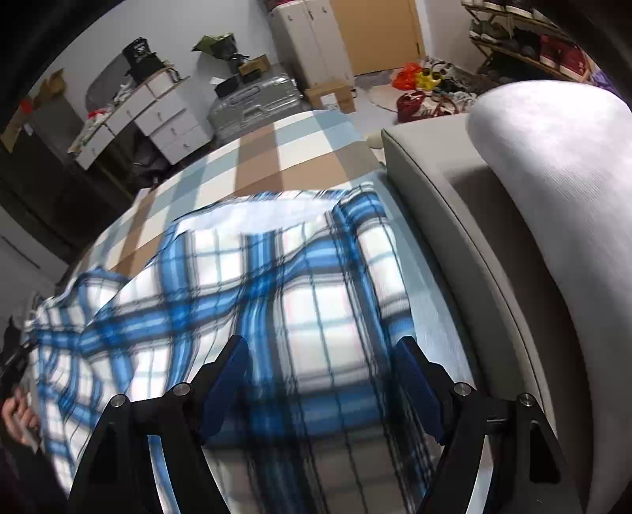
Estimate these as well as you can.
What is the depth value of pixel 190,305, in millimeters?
170 millimeters
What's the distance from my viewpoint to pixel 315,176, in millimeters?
234 millimeters
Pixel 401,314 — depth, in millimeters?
126 millimeters
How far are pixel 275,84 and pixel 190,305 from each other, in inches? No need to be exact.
44 inches
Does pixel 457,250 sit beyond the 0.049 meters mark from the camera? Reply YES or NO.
YES
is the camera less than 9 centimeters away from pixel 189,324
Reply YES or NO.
NO
